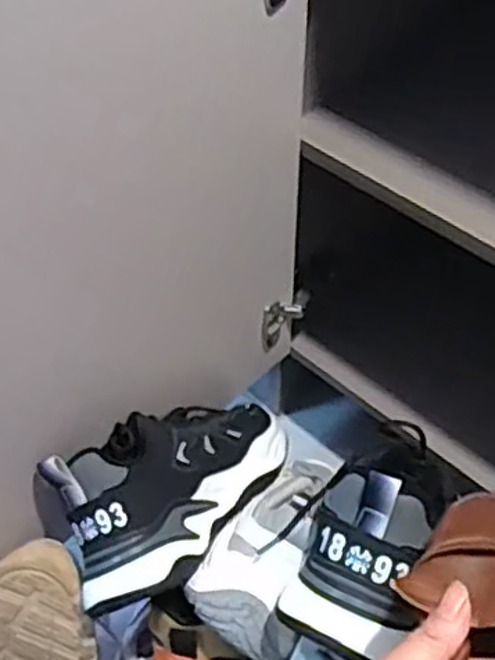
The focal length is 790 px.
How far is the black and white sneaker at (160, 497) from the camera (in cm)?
70.8
